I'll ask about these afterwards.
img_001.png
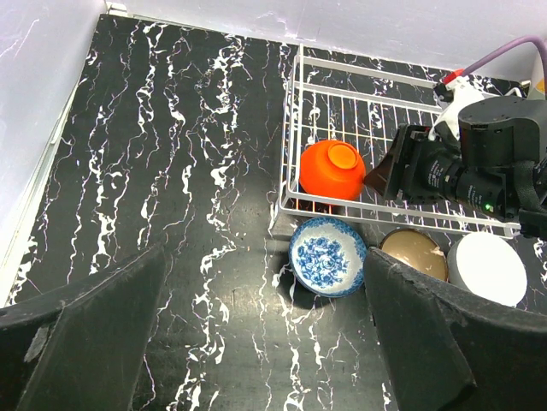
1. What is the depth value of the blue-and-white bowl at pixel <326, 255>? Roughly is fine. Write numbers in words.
five hundred twenty-two millimetres
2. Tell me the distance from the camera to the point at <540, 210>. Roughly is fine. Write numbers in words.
two hundred ninety-five millimetres
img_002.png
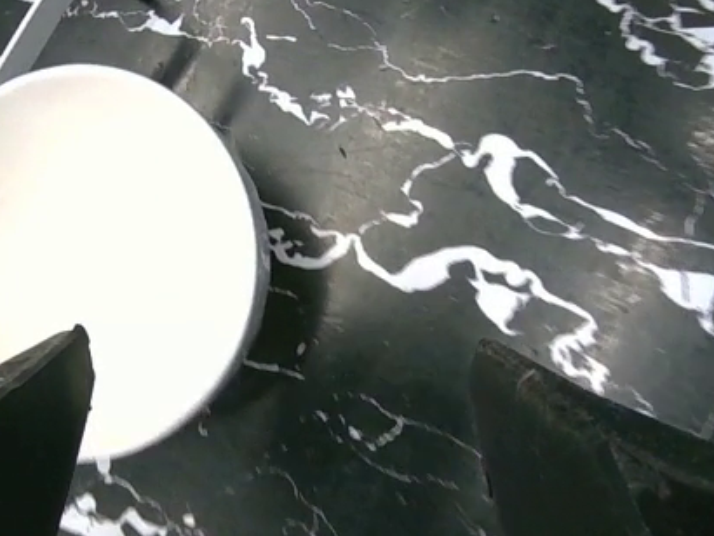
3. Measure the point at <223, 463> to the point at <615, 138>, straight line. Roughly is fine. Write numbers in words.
one hundred eighty-two millimetres
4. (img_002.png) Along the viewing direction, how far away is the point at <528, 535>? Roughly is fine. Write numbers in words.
one hundred nineteen millimetres
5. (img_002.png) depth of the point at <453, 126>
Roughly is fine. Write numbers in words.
two hundred forty-eight millimetres
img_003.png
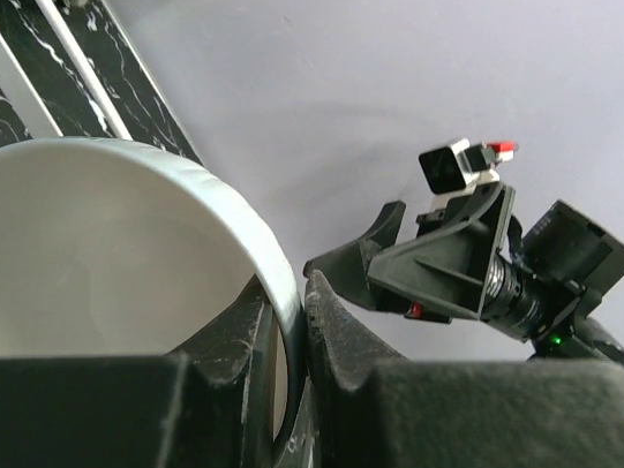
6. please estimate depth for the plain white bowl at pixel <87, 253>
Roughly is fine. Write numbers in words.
one hundred twenty-two millimetres
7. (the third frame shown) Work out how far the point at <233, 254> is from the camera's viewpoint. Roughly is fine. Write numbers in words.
one hundred twenty-one millimetres
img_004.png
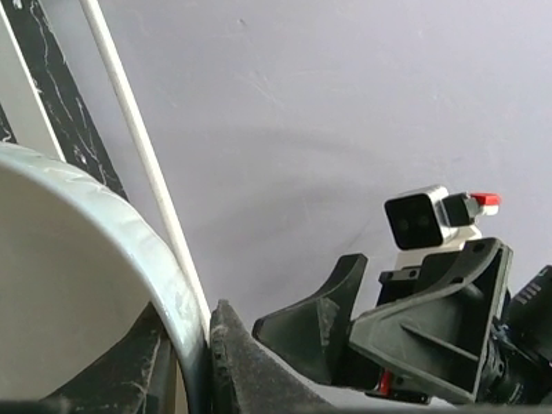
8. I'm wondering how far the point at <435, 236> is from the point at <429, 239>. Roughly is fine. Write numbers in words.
five millimetres
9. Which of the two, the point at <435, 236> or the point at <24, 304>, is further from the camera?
the point at <435, 236>
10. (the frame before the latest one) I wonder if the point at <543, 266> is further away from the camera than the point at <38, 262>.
yes
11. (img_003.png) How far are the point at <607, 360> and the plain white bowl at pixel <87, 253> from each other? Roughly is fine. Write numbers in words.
three hundred eighty-two millimetres
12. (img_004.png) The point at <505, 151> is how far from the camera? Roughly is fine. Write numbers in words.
five hundred fifty-four millimetres
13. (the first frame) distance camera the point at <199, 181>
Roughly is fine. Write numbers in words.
five hundred forty-seven millimetres
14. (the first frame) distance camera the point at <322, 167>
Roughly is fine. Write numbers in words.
four hundred ninety-two millimetres
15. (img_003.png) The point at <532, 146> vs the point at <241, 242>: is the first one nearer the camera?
no
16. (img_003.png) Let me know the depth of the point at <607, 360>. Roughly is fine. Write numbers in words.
three hundred fifty-four millimetres
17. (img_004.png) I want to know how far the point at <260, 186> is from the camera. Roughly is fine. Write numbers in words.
five hundred sixty-two millimetres
